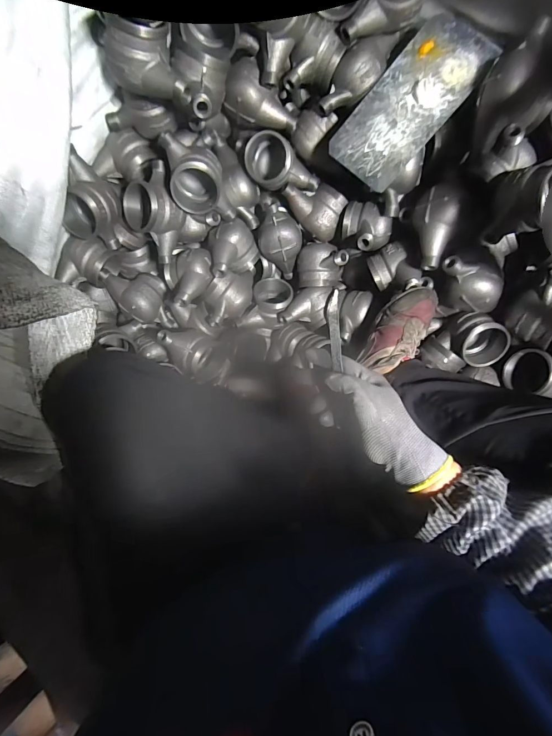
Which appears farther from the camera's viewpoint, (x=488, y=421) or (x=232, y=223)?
(x=232, y=223)

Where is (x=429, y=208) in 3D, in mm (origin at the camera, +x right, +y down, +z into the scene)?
(227, -235, 529)

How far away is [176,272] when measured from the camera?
25.69 inches

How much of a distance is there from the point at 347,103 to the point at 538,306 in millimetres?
420

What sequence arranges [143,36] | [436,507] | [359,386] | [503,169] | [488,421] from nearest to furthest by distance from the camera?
[436,507]
[359,386]
[488,421]
[143,36]
[503,169]

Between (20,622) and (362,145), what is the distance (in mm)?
733

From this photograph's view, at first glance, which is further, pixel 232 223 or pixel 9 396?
pixel 232 223

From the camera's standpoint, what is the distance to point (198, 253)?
0.643 m

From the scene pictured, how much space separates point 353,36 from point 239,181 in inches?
10.01

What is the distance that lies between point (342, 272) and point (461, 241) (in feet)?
0.739

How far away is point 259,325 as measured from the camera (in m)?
0.701

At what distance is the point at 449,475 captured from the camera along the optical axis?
32.2 cm

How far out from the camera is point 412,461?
0.331 m

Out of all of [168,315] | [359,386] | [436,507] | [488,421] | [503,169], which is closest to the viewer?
[436,507]

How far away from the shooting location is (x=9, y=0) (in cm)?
38.7

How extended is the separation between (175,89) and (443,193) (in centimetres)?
39.9

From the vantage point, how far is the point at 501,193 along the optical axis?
0.494m

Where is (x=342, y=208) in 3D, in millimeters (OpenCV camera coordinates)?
(118, -286, 641)

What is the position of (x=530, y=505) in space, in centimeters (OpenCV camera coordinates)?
(22.1, 11.9, 30.5)

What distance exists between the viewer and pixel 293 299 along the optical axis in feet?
2.258

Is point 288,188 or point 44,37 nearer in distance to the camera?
point 44,37

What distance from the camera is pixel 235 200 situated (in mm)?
643

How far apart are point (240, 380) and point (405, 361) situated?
31.4cm
